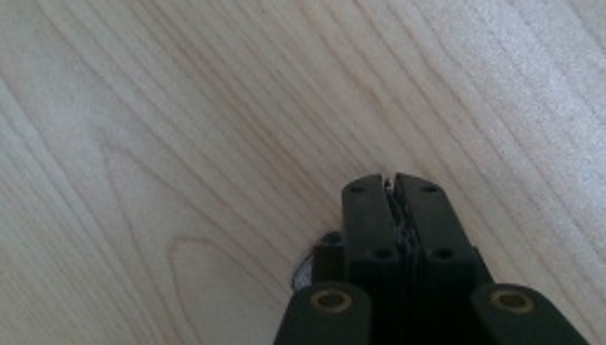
| the point at (576, 53) or the point at (88, 142) in front | the point at (576, 53) |
| the point at (62, 287) or the point at (392, 27) in front | the point at (392, 27) |
| the point at (50, 157) or the point at (529, 197) in front | the point at (529, 197) |
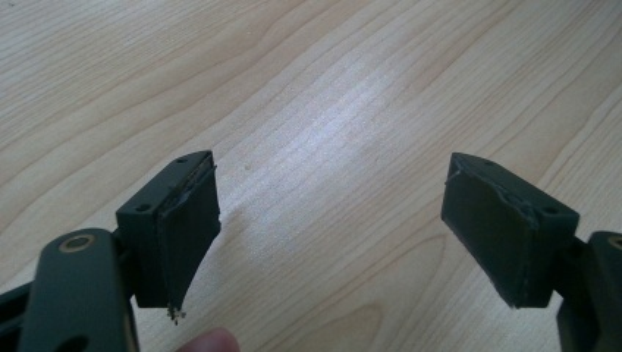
| the point at (197, 226) or the point at (540, 314) in front | the point at (197, 226) |
| the point at (132, 100) or the point at (326, 21) in front | the point at (132, 100) |
| the point at (53, 289) or the point at (546, 30) in front | the point at (53, 289) |
